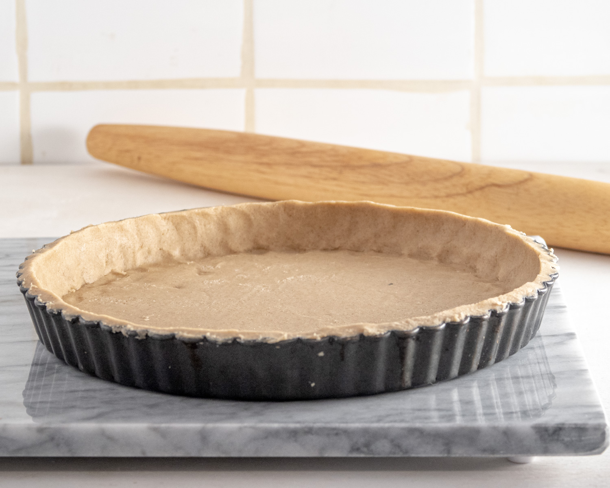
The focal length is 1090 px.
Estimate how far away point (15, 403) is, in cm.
46.6
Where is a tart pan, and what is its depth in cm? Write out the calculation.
Location: (288, 356)
Endpoints: (54, 352), (534, 334)
Apparent size = √((534 − 54)² + (352 − 334)²) = 480 px
Real size ≈ 20.2 cm
Distance from the camera = focal length × real size / apparent size = 1090 × 20.2 / 480 = 45.9 cm
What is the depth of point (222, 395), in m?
0.46
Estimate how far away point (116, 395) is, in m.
0.47
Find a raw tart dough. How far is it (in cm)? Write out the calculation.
Location: (287, 270)
Endpoints: (20, 277), (554, 263)
Apparent size = √((554 − 20)² + (277 − 263)²) = 534 px
Real size ≈ 28.6 cm
Distance from the camera = focal length × real size / apparent size = 1090 × 28.6 / 534 = 58.4 cm
